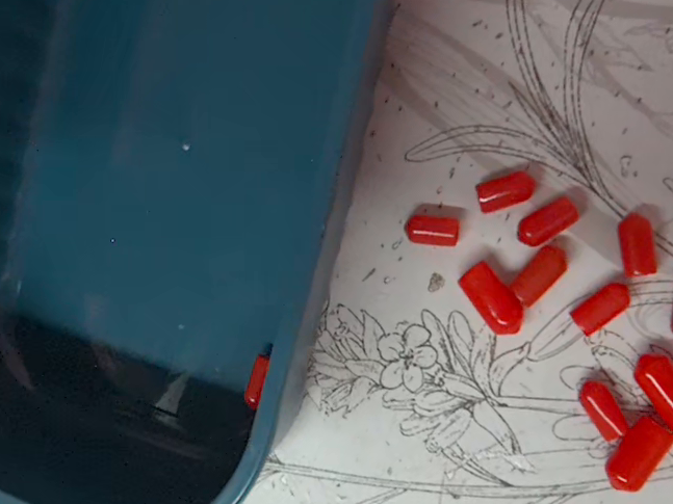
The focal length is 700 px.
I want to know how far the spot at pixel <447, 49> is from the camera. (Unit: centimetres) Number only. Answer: 25.1
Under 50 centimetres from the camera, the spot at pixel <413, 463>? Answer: yes
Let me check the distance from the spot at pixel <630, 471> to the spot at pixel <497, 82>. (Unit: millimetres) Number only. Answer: 125
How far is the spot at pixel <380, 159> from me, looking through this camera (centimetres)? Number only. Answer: 25.5
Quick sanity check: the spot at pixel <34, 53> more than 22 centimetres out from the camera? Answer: yes
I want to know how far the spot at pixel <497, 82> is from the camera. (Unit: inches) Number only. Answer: 9.7
